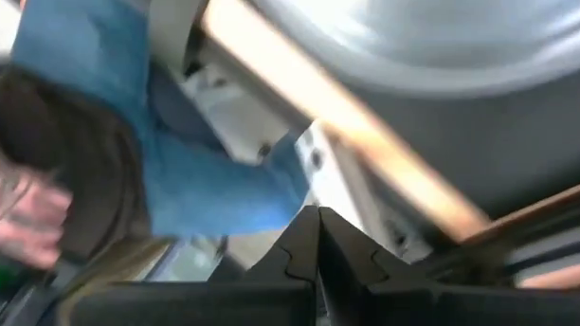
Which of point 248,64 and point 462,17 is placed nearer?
point 462,17

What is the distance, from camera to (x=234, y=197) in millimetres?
608

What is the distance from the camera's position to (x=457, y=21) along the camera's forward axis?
4.61 inches

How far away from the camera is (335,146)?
0.16m

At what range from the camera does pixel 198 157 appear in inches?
23.96

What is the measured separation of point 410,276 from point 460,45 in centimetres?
10.1

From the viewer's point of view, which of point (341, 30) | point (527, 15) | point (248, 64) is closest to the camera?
point (527, 15)

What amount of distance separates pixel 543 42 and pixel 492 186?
0.07 meters

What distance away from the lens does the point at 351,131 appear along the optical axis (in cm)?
16.2

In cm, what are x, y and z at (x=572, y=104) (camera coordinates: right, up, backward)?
(10.8, 2.2, -11.6)

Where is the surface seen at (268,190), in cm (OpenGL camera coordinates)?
(-4.3, -5.5, -62.7)

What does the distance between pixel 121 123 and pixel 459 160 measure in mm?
559

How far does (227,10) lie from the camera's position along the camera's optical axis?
152 millimetres

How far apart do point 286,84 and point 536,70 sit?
106 millimetres

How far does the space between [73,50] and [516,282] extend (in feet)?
2.09

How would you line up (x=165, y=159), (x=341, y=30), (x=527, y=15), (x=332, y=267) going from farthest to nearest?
1. (x=165, y=159)
2. (x=341, y=30)
3. (x=527, y=15)
4. (x=332, y=267)

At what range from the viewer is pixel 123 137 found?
549 mm

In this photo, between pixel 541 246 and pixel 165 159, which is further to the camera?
pixel 165 159

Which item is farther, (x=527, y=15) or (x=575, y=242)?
(x=575, y=242)

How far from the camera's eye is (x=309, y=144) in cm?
16.8

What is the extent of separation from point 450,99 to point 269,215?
20.83 inches

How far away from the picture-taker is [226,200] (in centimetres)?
60.6

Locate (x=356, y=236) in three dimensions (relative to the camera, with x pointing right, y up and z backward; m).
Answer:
(0.017, -0.019, -0.078)
